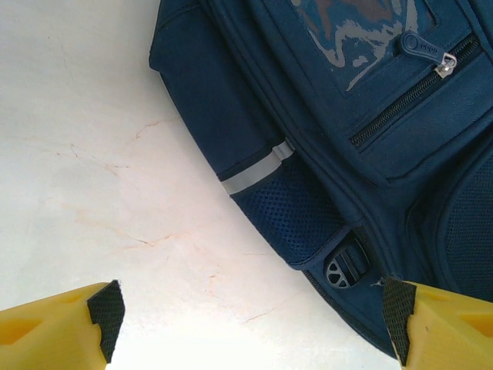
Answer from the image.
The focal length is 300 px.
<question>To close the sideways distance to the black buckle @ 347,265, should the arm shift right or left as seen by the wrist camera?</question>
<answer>right</answer>
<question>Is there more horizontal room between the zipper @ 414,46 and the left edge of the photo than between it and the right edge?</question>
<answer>yes</answer>
